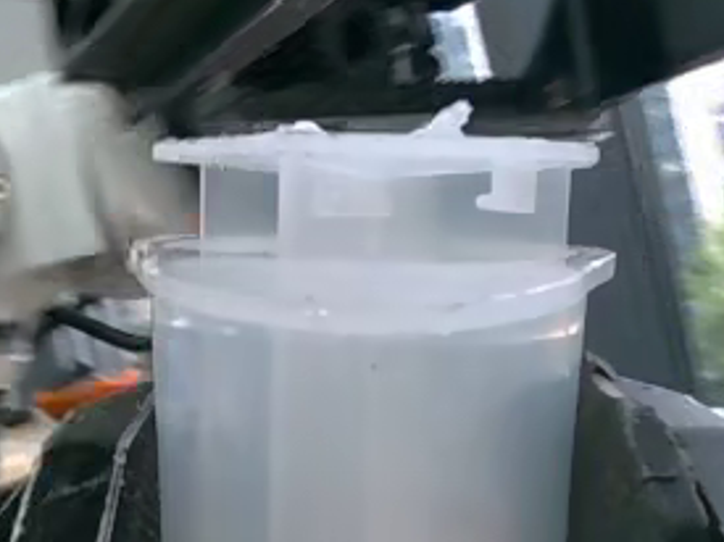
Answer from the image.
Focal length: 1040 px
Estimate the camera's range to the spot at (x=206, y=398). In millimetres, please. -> 80 millimetres
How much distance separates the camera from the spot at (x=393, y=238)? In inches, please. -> 3.3 inches
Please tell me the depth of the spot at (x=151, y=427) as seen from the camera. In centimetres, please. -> 8.5 centimetres
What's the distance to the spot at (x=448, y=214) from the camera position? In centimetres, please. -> 8.5 centimetres
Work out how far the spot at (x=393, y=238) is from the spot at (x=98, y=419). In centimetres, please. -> 2.8 centimetres
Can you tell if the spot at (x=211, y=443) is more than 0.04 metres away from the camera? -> yes
